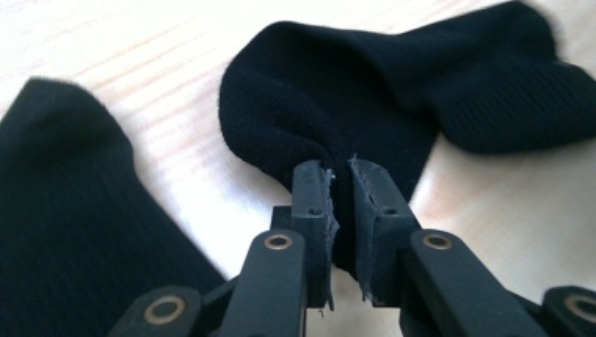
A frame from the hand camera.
* **nearest pick (point 204,201, point 16,119):** point 16,119
* **farther item, the sock at 345,91 vs point 193,8:** point 193,8
* **point 305,13 distance from viewpoint (inches):** 6
* **viewer distance to point 336,278 (inches):** 4
* **depth at point 497,168 (inches):** 5
* **point 234,264 range from camera (inches):** 5
